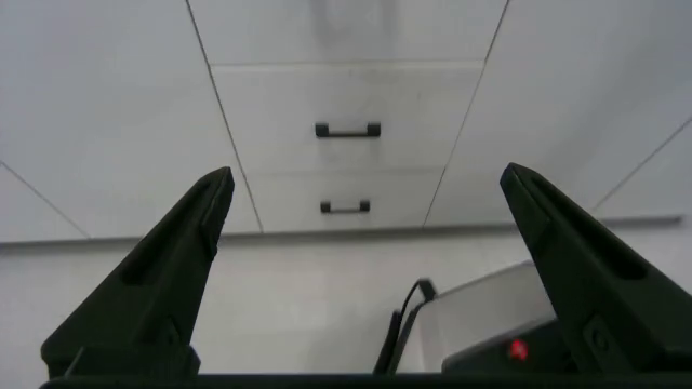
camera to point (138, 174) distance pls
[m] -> 0.621 metres
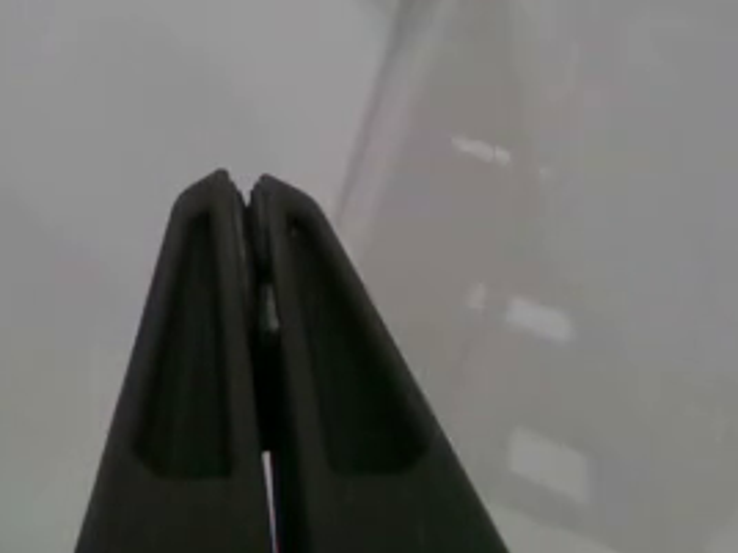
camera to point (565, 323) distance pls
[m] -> 1.338 metres
